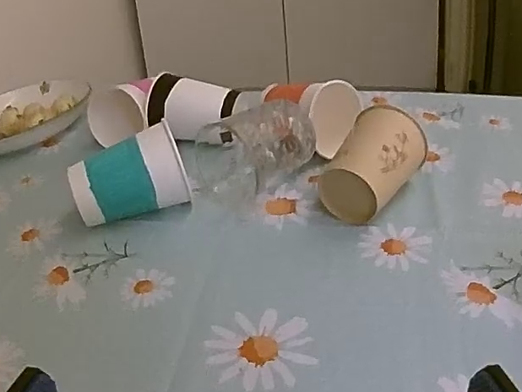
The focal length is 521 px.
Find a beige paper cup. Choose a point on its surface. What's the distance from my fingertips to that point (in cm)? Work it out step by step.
Where the fingertips would meet: at (262, 376), depth ≈ 12.9 cm
Beige paper cup: at (372, 176), depth ≈ 37.2 cm
Ahead = object depth - fingertip depth = 37.2 - 12.9 = 24.3 cm
Right of the fingertips ≈ 8.2 cm
Down from the fingertips ≈ -7.8 cm
Distance = sqrt(ahead^2 + right^2 + down^2) = sqrt(24.3^2 + 8.2^2 + (-7.8)^2) = 26.8 cm
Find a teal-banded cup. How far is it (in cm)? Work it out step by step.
Pixel: (129, 185)
Edges: (74, 197), (182, 161)
Size in pixels = sqrt((182 - 74)^2 + (197 - 161)^2) = 114 px
True size ≈ 9.2 cm
Distance = focal length * true size / size in pixels = 521 * 9.2 / 114 = 42.0 cm
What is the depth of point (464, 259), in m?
0.353
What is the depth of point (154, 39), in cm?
170.5
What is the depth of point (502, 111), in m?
0.560
